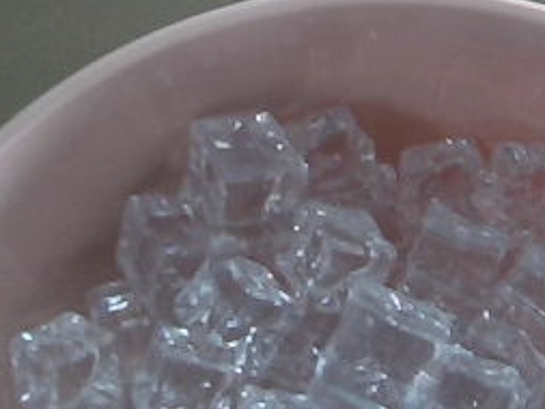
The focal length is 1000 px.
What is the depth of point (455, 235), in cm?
22.5
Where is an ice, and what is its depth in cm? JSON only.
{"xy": [373, 377], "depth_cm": 21.6}
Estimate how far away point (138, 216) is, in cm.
22.5
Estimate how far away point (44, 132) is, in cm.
17.8
